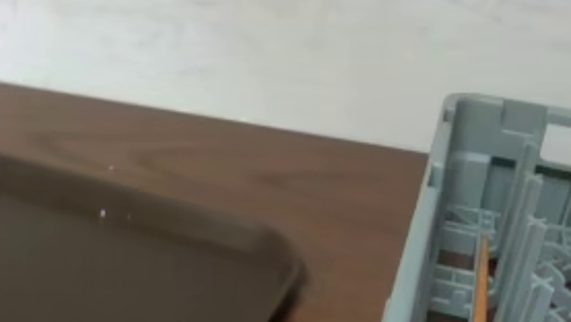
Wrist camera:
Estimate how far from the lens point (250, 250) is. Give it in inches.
Estimated at 17.4 inches.
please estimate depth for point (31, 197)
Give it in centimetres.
The depth is 48.4 centimetres.
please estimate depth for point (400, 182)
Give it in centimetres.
Looks like 55.5 centimetres.
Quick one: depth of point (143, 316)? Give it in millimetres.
373 millimetres from the camera.
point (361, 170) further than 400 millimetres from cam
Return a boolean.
true
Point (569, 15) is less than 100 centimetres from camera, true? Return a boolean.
true
